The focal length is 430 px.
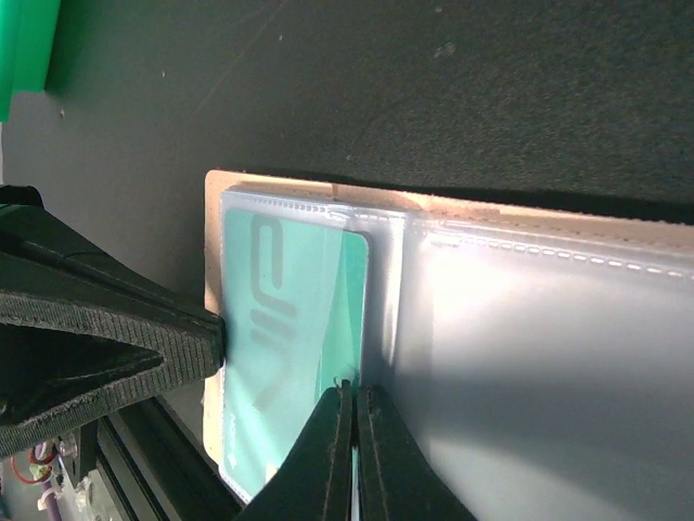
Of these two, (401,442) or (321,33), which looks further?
(321,33)

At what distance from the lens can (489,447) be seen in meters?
0.077

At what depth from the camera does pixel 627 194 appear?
0.063 metres

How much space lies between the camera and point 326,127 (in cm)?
10.7

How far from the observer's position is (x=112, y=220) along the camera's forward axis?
224 mm

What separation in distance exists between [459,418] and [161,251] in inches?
5.80

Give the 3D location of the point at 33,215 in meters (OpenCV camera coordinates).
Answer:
(-0.098, -0.015, 0.133)

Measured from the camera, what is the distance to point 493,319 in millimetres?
75

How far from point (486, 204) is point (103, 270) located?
108mm

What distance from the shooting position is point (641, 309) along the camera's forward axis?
0.060 m

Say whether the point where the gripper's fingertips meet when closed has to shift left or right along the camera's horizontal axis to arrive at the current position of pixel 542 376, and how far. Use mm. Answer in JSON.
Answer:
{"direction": "right", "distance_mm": 30}

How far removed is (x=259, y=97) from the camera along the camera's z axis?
126mm

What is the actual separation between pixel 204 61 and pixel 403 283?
4.43 inches

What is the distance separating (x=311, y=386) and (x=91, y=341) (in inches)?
3.53

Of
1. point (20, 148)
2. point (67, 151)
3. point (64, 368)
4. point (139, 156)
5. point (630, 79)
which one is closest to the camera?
point (630, 79)

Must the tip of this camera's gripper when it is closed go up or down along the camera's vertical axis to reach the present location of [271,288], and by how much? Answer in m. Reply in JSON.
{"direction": "up", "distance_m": 0.026}

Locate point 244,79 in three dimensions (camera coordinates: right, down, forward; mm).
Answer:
(-30, -56, 131)

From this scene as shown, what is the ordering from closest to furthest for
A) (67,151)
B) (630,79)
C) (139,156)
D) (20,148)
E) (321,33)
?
(630,79)
(321,33)
(139,156)
(67,151)
(20,148)

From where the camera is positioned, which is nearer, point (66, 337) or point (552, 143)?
point (552, 143)

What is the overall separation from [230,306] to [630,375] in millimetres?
105

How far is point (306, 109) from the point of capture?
0.112m

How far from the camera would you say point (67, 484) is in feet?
0.996

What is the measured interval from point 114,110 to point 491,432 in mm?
223

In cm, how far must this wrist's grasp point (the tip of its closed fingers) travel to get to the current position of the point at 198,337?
5.1

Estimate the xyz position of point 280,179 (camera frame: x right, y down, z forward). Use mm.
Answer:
(-18, -23, 120)

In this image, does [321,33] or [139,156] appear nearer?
[321,33]

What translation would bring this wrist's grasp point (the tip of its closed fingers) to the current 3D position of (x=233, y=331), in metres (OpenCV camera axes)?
(-0.037, -0.012, 0.037)
